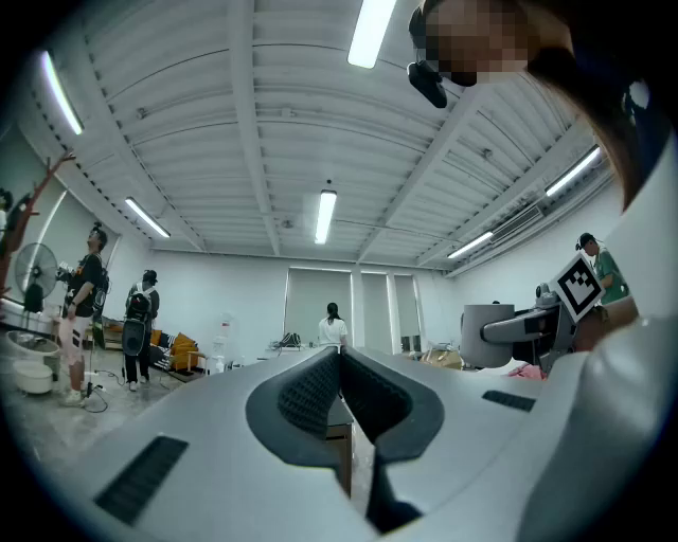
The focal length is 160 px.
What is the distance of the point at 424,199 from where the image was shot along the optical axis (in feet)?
8.117

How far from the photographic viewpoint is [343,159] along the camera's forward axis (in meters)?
1.848

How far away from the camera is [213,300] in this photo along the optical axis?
3403mm

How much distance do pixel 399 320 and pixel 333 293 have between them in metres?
2.107

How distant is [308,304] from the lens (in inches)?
158.03

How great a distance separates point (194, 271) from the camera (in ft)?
11.394

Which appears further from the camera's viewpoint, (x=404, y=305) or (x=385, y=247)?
(x=404, y=305)

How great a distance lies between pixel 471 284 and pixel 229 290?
735.7 cm

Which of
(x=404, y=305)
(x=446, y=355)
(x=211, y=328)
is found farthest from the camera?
(x=404, y=305)

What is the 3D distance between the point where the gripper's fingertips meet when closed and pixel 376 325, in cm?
445.7

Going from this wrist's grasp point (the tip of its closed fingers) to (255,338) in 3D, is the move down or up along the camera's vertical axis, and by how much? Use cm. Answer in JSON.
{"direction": "down", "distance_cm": 157.9}

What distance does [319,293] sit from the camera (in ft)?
13.698

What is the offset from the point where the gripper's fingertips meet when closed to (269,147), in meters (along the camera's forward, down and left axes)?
(1.504, -1.576, 0.878)

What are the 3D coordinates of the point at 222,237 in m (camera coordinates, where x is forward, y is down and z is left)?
(3.440, -0.799, 2.905)

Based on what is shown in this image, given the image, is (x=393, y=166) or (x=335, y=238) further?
(x=335, y=238)

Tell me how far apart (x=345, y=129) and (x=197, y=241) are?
4.125 meters

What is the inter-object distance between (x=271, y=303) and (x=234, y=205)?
93.60 inches

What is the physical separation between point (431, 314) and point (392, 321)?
55.81 inches

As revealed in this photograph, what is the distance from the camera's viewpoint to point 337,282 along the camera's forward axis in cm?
440.9

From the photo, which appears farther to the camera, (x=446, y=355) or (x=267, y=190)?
(x=446, y=355)

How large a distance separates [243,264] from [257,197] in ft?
8.032

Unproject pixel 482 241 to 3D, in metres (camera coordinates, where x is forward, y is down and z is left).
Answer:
(3.632, -0.792, -4.066)

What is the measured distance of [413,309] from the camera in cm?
460.6

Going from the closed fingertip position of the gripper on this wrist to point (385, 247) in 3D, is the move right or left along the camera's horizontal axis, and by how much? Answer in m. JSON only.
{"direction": "right", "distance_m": 1.188}

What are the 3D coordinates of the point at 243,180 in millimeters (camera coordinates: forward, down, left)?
(2025, -1353, 1459)

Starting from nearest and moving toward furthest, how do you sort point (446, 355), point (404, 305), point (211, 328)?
point (446, 355), point (211, 328), point (404, 305)

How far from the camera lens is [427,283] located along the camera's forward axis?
4910mm
